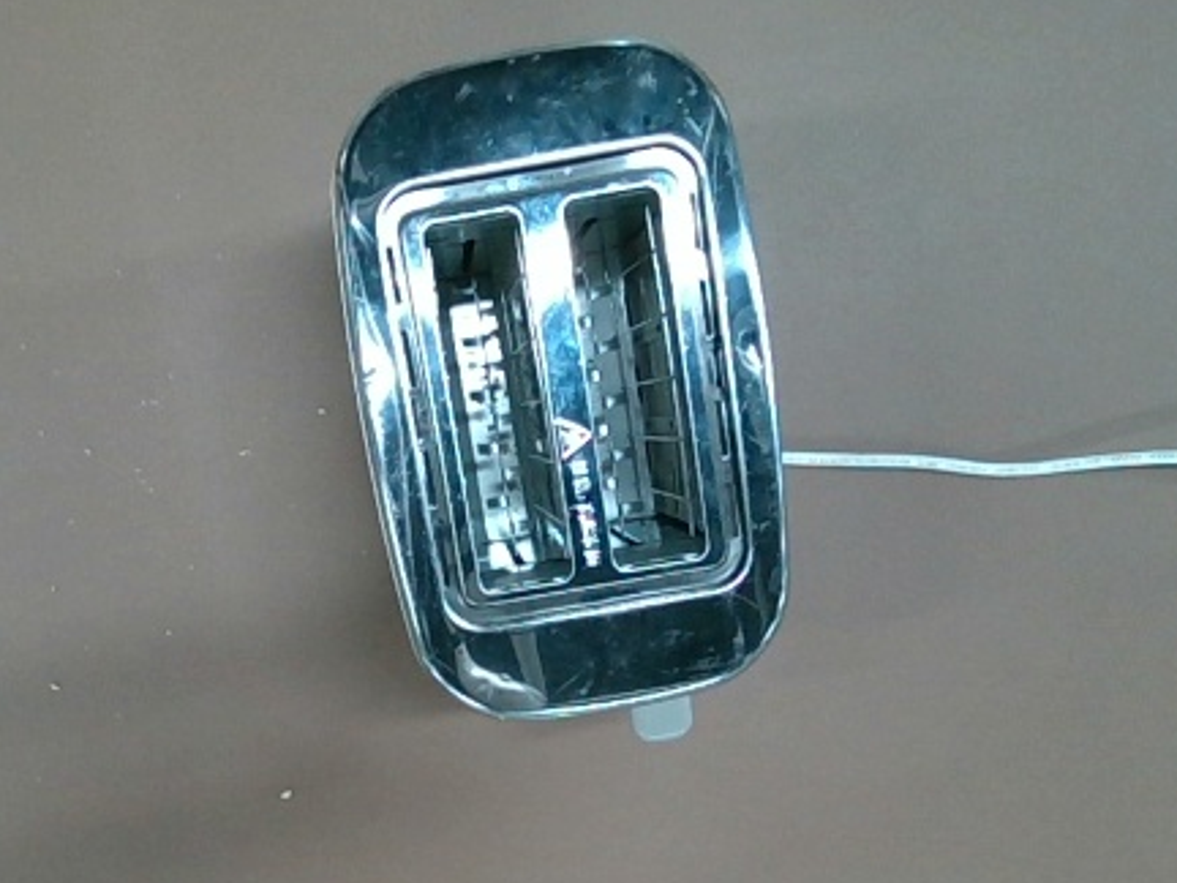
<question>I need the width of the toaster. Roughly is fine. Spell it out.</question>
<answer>Fifteen centimetres</answer>
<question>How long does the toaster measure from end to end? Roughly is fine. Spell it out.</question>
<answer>Twenty-four centimetres</answer>
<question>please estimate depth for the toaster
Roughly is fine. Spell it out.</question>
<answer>Thirty-nine centimetres</answer>
